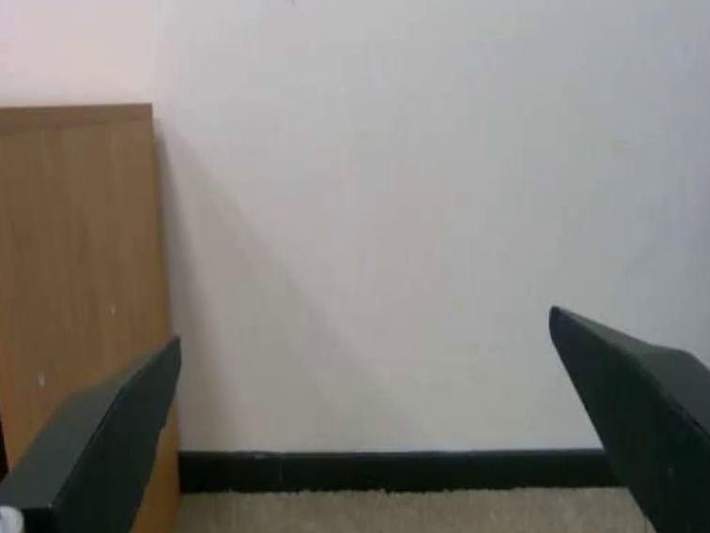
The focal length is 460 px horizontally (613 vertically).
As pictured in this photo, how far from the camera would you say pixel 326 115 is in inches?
23.75

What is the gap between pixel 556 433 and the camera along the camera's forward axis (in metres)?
0.740

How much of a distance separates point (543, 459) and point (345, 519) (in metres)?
0.329

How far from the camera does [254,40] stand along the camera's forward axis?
0.577m

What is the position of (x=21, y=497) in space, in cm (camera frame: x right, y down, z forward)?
(-5.4, 2.8, 7.0)

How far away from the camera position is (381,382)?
2.271 feet

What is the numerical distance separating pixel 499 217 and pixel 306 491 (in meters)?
0.427

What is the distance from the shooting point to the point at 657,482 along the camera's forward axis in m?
0.091

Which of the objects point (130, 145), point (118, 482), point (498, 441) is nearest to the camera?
point (118, 482)

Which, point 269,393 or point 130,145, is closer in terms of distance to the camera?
point 130,145

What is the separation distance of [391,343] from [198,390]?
0.960 ft

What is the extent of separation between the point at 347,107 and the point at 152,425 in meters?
0.531

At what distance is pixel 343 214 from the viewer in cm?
63.2

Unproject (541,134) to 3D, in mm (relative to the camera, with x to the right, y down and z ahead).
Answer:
(247, -132, 633)

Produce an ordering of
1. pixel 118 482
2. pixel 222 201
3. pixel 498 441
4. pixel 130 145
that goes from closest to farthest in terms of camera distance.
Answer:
1. pixel 118 482
2. pixel 130 145
3. pixel 222 201
4. pixel 498 441

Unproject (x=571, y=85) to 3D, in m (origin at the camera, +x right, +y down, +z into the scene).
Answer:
(0.281, -0.178, 0.622)

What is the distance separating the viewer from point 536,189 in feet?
2.127

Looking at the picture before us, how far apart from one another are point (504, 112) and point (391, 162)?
0.157 m

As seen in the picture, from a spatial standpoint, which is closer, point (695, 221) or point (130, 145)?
point (130, 145)

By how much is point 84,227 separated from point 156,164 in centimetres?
19.6

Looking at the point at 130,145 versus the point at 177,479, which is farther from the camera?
the point at 177,479

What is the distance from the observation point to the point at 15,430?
12.42 inches

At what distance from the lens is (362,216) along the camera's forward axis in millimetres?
635
